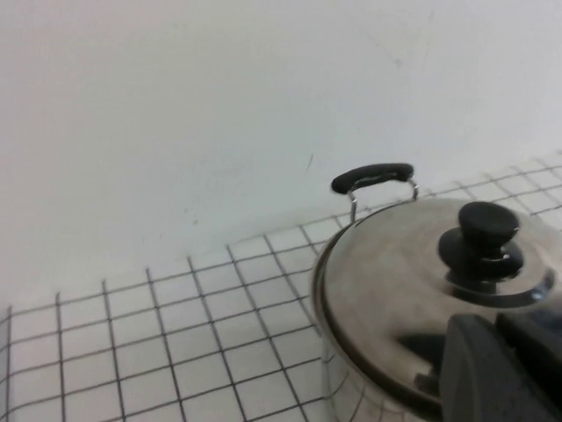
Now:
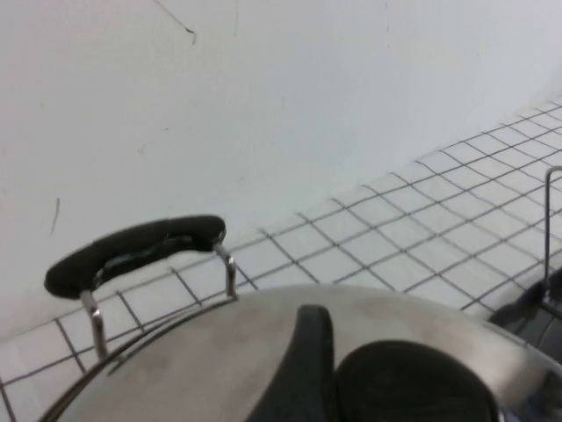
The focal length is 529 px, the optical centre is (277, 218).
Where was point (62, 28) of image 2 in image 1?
[313, 62]
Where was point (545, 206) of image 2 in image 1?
out of view
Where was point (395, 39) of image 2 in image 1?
[536, 57]
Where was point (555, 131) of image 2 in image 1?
out of view
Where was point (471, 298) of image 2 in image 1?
out of view
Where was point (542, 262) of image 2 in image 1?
out of view
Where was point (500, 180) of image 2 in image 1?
out of view
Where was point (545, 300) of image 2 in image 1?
out of view
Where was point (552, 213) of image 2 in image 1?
out of view
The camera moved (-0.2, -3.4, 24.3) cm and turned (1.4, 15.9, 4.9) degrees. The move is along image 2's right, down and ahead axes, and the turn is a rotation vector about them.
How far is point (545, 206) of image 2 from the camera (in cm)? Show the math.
In image 1: out of view, so can't triangulate
Depth by eye ≈ 61.9 cm
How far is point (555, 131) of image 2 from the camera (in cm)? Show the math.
In image 1: out of view, so can't triangulate
Depth by eye ≈ 85.5 cm
